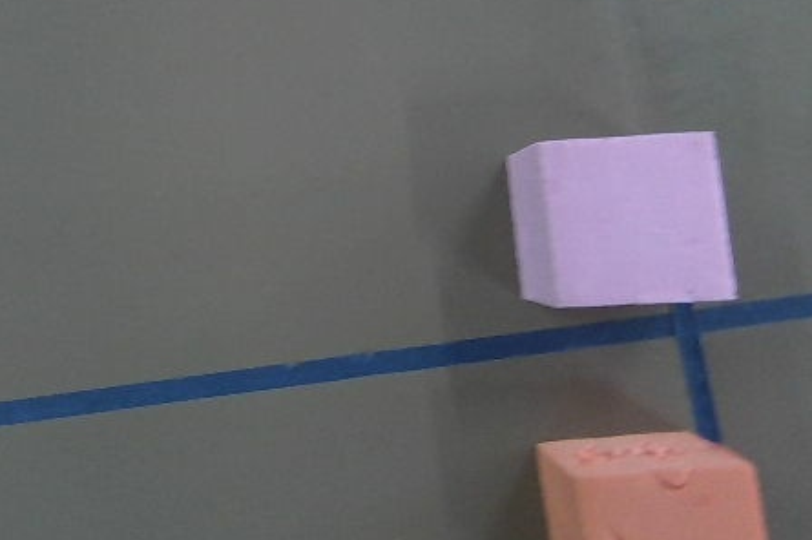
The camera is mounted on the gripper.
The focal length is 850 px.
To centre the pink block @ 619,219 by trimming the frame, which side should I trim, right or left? left
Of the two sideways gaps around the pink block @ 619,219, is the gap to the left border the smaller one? no
